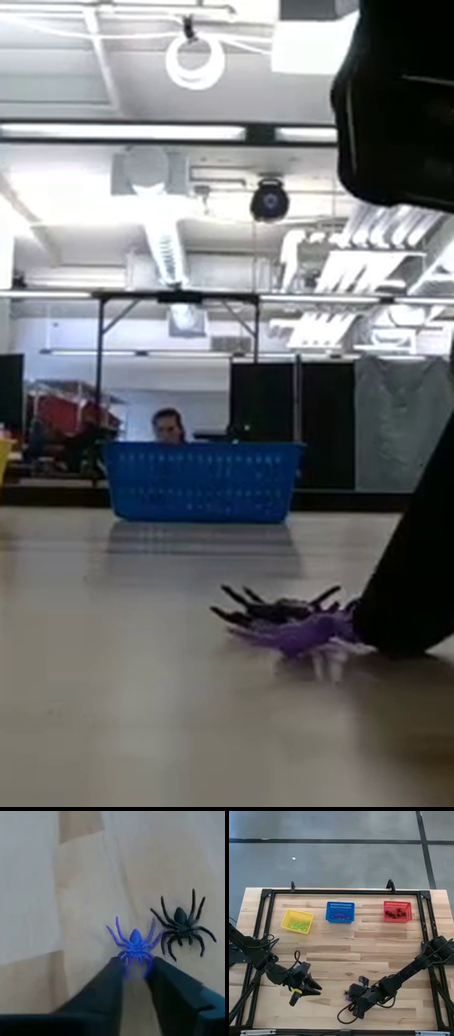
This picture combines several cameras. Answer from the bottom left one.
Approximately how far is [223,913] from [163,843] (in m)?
0.053

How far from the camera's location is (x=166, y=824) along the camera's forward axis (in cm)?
13.6

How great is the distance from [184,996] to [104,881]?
8.6cm

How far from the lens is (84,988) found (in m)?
0.072

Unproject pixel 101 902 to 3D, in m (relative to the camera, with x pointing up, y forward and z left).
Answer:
(0.012, 0.131, 0.006)

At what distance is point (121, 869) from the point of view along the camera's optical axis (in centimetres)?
13.4

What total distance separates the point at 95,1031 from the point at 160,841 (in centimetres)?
11.6

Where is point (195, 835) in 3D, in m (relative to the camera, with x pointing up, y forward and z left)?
(0.050, 0.128, -0.047)

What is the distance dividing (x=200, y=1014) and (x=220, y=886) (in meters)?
0.079

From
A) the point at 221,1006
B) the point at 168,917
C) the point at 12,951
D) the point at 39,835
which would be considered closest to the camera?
the point at 221,1006

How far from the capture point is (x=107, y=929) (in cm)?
12.5

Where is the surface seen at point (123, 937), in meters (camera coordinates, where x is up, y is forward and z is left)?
(-0.008, 0.120, -0.006)

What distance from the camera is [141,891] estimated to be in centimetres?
12.7

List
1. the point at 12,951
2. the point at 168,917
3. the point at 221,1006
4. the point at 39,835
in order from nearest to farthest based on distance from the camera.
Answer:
the point at 221,1006 → the point at 168,917 → the point at 12,951 → the point at 39,835

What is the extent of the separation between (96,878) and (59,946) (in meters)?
0.046

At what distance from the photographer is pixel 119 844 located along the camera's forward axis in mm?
140

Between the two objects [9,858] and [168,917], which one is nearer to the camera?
[168,917]

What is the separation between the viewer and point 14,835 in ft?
0.544

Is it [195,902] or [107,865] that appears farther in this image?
[107,865]

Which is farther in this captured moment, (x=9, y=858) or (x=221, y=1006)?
(x=9, y=858)

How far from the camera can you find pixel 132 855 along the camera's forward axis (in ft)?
0.443

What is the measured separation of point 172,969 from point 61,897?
0.268 ft

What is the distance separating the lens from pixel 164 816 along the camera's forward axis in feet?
0.451
